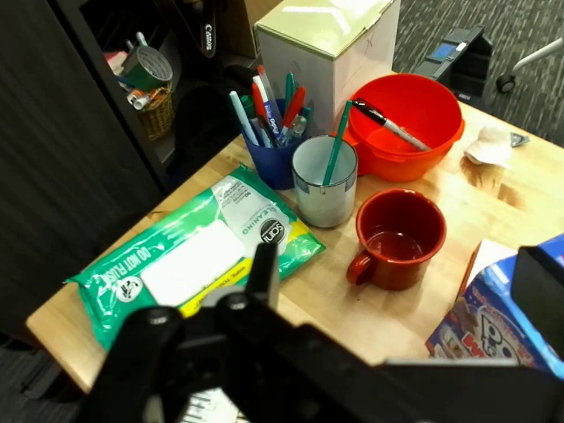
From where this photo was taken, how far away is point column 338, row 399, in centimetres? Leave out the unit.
7.6
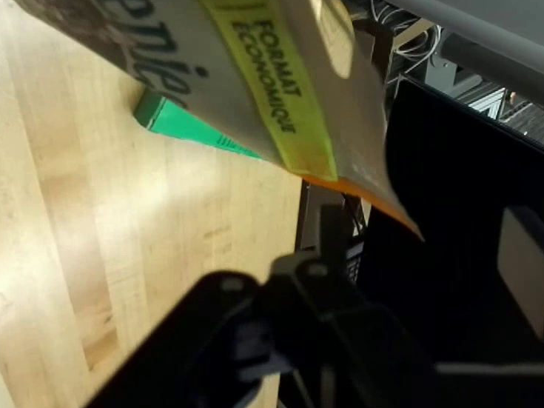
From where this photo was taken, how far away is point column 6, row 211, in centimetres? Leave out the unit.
32.8
